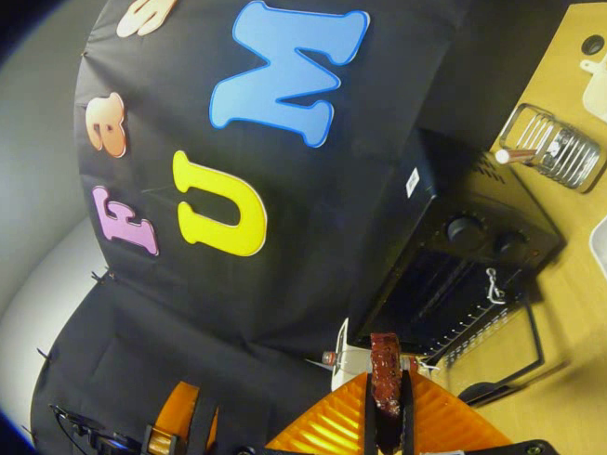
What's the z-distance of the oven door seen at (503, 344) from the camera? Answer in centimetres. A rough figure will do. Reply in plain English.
The depth is 30 centimetres.
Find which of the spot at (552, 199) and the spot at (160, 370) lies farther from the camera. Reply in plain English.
The spot at (160, 370), I'd say.
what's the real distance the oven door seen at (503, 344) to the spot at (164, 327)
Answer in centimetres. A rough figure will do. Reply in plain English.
About 115 centimetres.
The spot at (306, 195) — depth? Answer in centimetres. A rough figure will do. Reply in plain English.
That's 70 centimetres.
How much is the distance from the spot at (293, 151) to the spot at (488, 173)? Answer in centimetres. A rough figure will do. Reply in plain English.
About 43 centimetres apart.
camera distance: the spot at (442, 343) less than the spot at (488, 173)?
No.
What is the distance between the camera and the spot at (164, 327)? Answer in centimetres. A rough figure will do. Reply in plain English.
Around 104 centimetres.
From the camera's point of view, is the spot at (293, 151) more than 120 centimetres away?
No.
